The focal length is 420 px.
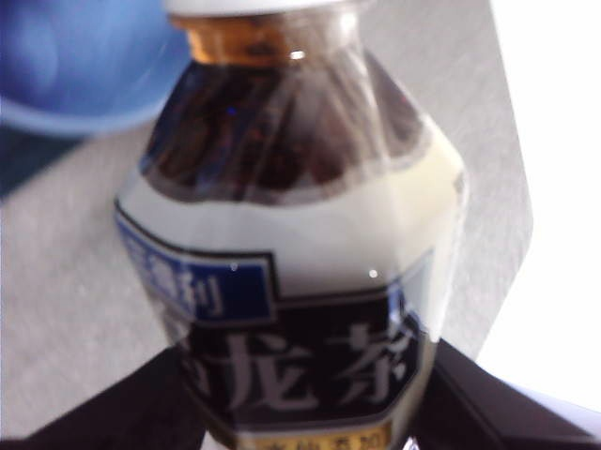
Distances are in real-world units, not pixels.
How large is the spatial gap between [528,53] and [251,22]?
1.622 ft

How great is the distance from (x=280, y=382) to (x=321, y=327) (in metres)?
0.012

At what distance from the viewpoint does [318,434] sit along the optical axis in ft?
0.217

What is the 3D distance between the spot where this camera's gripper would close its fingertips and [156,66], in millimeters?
99

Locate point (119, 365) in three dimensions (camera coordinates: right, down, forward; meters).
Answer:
(-0.107, 0.081, 0.243)

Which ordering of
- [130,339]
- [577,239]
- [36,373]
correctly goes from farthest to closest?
1. [577,239]
2. [130,339]
3. [36,373]

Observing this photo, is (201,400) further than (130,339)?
No

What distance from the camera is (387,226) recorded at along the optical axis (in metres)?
0.315

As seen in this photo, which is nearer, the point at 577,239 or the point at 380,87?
the point at 380,87

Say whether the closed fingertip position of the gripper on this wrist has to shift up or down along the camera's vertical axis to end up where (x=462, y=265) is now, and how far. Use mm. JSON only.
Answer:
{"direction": "down", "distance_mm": 27}

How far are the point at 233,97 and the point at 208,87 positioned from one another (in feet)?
0.083

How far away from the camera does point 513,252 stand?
2.361ft

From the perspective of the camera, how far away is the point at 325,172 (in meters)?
0.197

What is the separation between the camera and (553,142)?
1.988 ft

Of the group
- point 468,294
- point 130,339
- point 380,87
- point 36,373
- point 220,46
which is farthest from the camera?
point 468,294

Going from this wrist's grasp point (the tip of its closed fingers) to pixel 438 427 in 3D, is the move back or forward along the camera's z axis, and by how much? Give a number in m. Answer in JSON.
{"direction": "back", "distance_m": 0.035}

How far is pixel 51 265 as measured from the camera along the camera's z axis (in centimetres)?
21.1

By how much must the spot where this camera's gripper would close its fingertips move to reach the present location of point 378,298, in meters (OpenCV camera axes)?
(0.038, 0.012, 0.112)

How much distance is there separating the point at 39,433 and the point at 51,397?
7.23 inches

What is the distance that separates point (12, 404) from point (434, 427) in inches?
8.30

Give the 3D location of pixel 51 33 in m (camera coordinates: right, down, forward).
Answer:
(-0.114, -0.085, 0.188)

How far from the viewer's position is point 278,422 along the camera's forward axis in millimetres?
64

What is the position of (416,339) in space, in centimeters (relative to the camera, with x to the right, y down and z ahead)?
(2.6, 2.8, 10.1)

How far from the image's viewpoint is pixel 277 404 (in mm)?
63

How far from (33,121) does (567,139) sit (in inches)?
25.73

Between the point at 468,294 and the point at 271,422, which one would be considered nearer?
the point at 271,422

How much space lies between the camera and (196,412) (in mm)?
96
